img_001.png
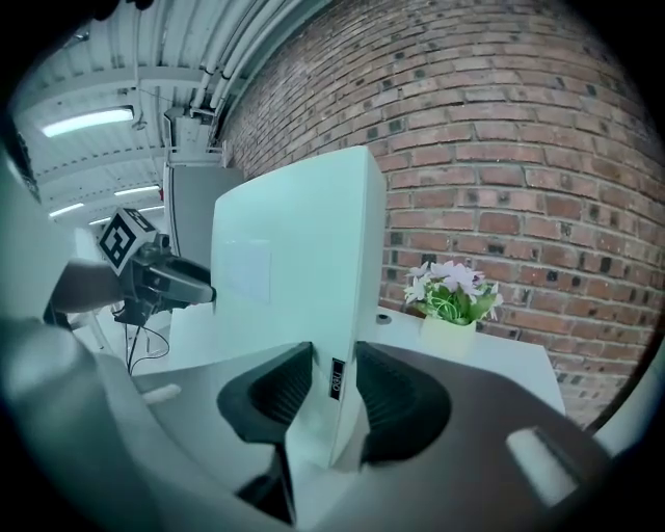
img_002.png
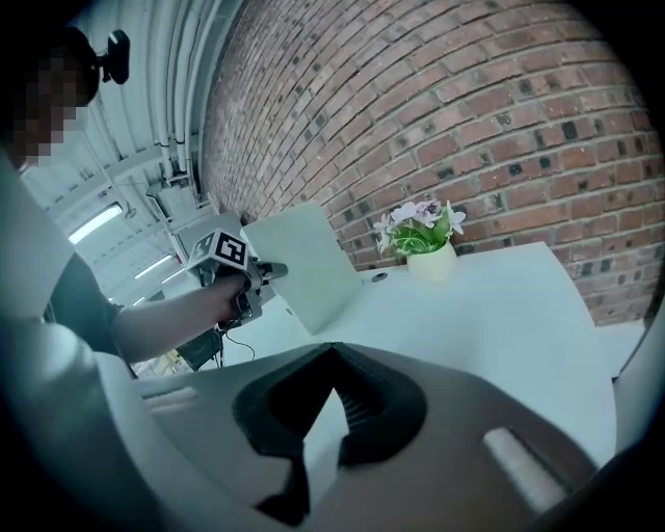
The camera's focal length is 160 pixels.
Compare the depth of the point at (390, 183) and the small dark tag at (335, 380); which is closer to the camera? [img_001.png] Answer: It's the small dark tag at (335, 380).
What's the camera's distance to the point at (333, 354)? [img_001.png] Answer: That's 10.2 centimetres.
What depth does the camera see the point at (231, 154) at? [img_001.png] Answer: That's 133.5 centimetres.
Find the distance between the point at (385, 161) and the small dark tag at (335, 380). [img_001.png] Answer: They're about 54.4 centimetres apart.
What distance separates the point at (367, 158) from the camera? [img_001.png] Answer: I'd say 9.5 centimetres.
